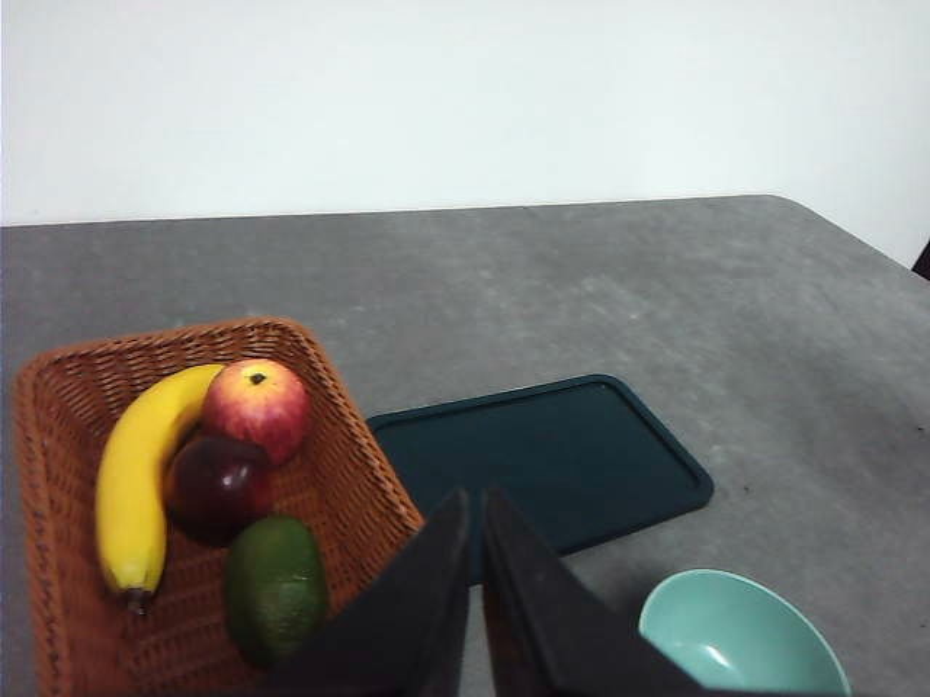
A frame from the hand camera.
Q1. Trimming one side off the image so that the maroon fruit at pixel (x=215, y=488) is cut out, which side goes, the right or left?
A1. left

Q2. If the camera swivels sideways, in which direction, right or left, does the banana get centred before it is lost?
A2. left

Q3. To slip past the dark green avocado without contact, should the gripper travel along the left or right part of the frame?
A3. right

Q4. Scanning upward from the bottom edge of the image, which of the dark green avocado or the red-orange apple do you hit first?
A4. the dark green avocado

Q5. A caption banner slides in from one edge of the photo. From which edge, top or bottom, must it come to cover the dark green avocado before the red-orange apple?
A5. bottom

Q6. If the maroon fruit at pixel (x=215, y=488) were slid sideways to the farther side edge of the photo, which edge would it reach, right or left?
A6. right

